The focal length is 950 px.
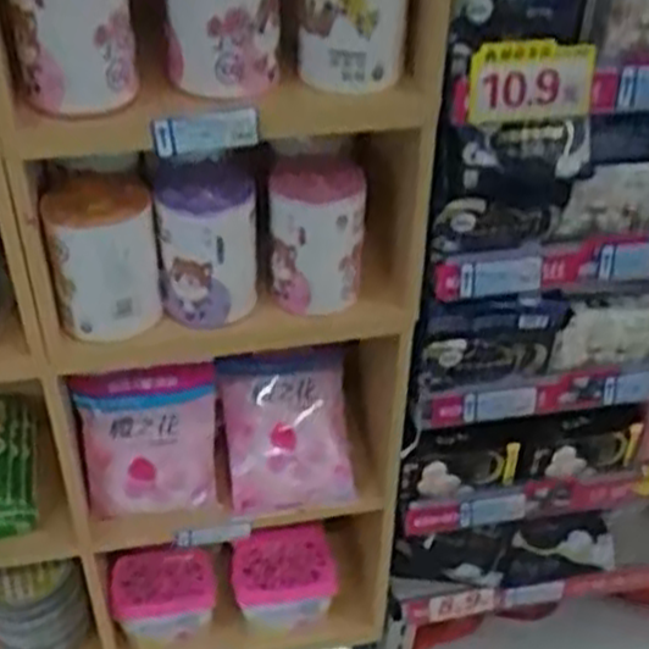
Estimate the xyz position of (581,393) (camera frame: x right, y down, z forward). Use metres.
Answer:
(0.344, 0.093, 1.266)

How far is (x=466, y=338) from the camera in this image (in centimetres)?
115.3

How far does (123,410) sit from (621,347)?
0.651 meters

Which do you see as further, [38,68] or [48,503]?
[48,503]

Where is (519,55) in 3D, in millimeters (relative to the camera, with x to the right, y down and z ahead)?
(199, -274, 980)

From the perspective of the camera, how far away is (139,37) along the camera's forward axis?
88.9 centimetres

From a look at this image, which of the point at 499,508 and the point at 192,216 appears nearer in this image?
the point at 192,216

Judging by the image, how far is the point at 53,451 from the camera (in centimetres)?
119.4

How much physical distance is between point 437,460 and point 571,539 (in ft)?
1.045

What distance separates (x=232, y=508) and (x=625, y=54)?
2.410 ft

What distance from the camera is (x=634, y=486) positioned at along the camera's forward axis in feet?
4.538

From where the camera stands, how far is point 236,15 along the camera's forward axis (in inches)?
33.83

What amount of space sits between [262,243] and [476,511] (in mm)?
573

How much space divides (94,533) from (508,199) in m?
0.667

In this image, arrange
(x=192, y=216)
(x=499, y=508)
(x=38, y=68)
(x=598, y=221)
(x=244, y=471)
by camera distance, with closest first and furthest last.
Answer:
(x=38, y=68) → (x=192, y=216) → (x=598, y=221) → (x=244, y=471) → (x=499, y=508)

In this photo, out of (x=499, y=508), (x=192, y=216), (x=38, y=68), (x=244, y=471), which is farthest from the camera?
(x=499, y=508)

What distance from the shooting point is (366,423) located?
128.9cm

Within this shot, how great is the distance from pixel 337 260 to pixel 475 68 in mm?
242

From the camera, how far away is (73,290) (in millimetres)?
991

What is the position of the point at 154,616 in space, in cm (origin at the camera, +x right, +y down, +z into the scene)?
(-25.1, 43.1, 137.6)

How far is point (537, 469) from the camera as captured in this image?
4.440 ft

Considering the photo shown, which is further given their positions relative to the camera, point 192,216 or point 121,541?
point 121,541

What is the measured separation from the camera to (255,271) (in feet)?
3.420
